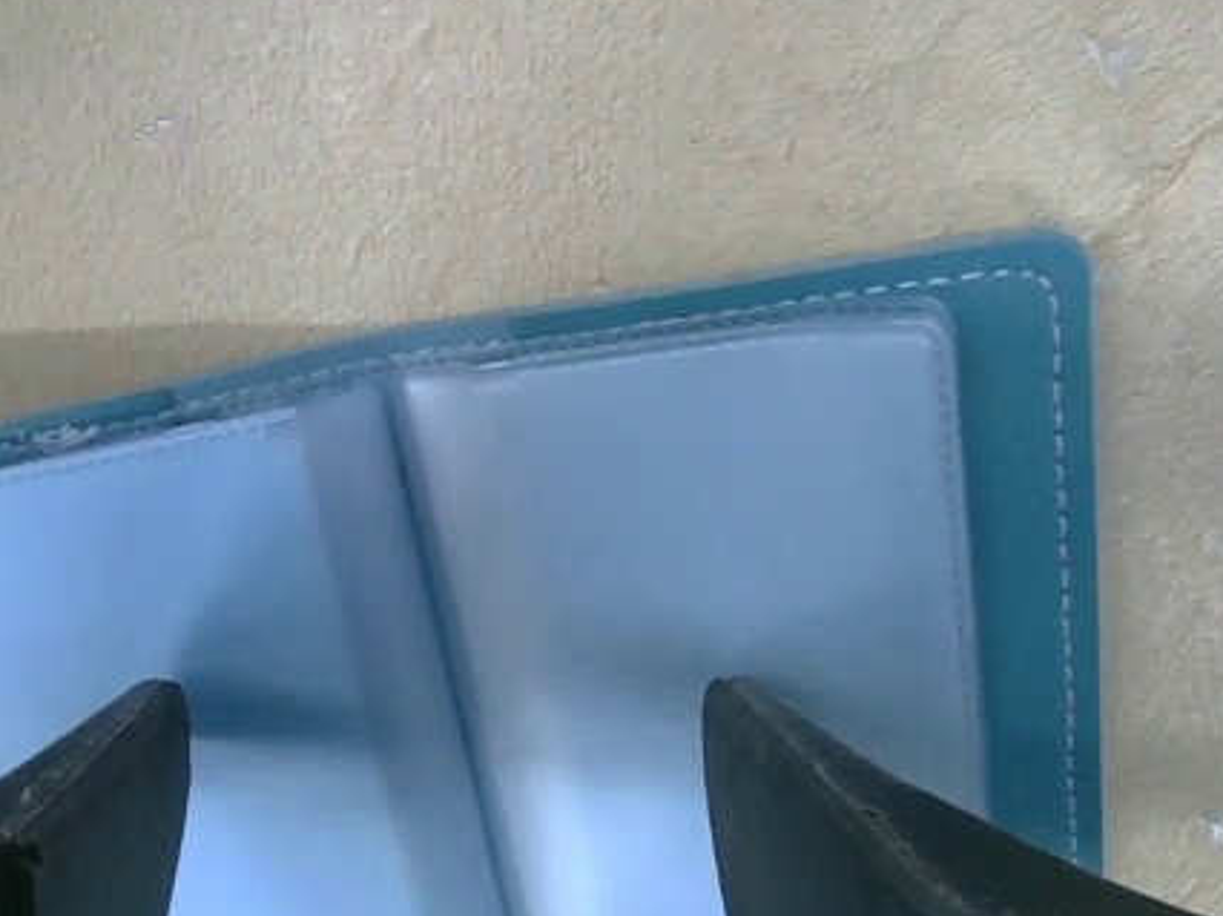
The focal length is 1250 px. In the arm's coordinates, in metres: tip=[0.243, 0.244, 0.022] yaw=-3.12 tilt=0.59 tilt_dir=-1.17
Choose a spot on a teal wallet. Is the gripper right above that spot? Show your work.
Teal wallet: at (437, 535)
Where the gripper would land: (458, 679)
Gap right in the image ≈ -0.003 m
Gap up in the image ≈ 0.018 m
Image right, in the arm's axes = (cos(yaw), sin(yaw)) = (cos(-3.12), sin(-3.12)) = (-1.000, -0.022)
Image up, in the arm's axes = (-sin(yaw), cos(yaw)) = (0.022, -1.000)
Move = gap right * image right + gap up * image up = -0.003 * (-1.000, -0.022) + 0.018 * (0.022, -1.000) = (0.003, -0.018) m
Goal = tip + move = (0.243, 0.244) + (0.003, -0.018) = (0.246, 0.226) m
Distance to move = sqrt(0.003^2 + (-0.018)^2) = 0.018 m
Lined up (within 0.02 m)? 0.018 < 0.02, so yes
